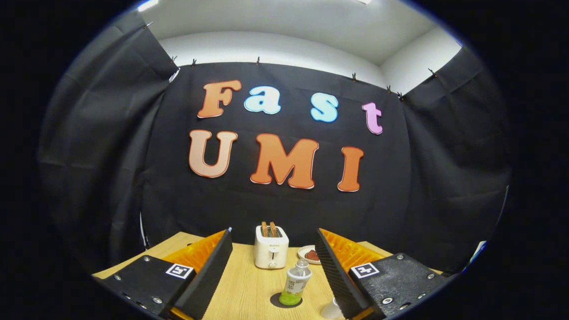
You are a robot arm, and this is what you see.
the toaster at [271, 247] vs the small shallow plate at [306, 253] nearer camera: The toaster.
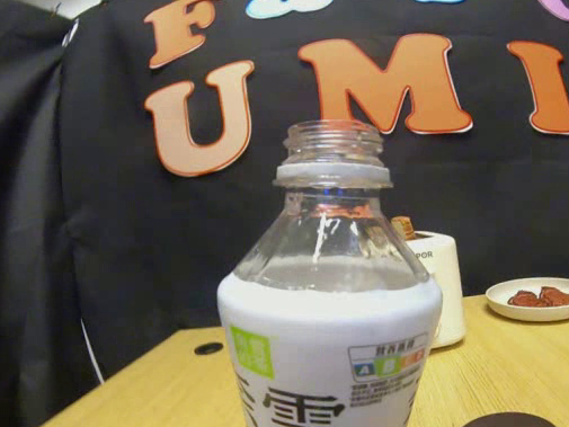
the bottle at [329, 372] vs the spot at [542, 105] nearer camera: The bottle at [329, 372].
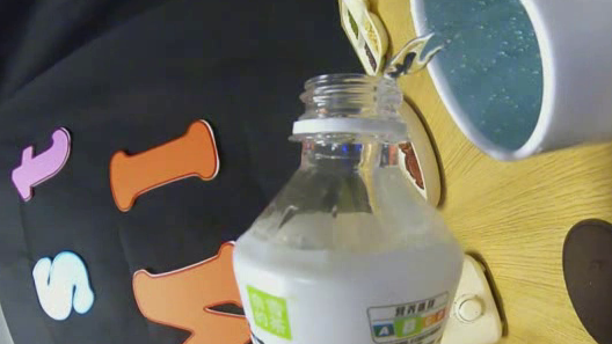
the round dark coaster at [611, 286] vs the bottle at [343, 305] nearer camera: The bottle.
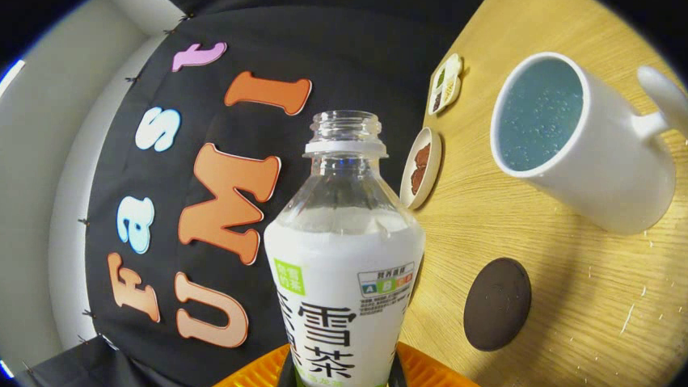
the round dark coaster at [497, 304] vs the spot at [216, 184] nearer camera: The round dark coaster at [497, 304].
